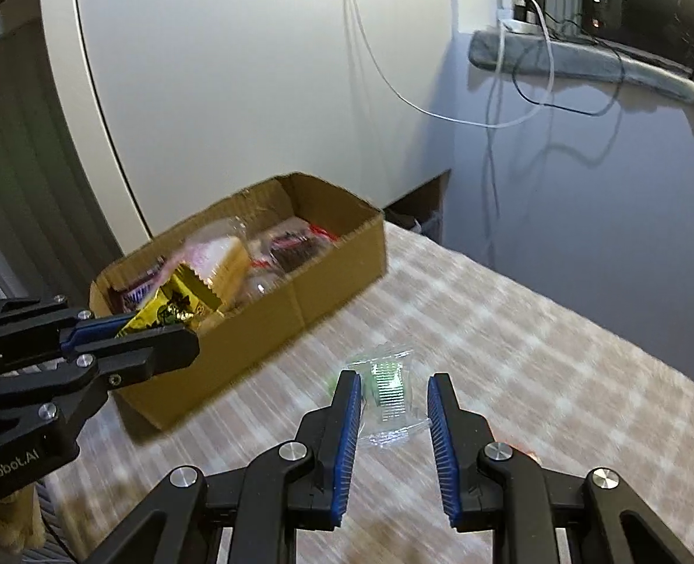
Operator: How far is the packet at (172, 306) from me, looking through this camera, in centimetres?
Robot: approximately 13.7 centimetres
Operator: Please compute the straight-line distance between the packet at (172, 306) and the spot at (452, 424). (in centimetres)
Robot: approximately 11.6 centimetres
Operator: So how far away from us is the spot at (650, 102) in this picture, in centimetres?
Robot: approximately 36.3 centimetres
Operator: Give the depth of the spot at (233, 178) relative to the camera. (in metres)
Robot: approximately 0.441 metres
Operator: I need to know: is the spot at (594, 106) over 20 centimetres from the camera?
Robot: yes
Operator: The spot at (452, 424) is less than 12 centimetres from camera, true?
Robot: yes
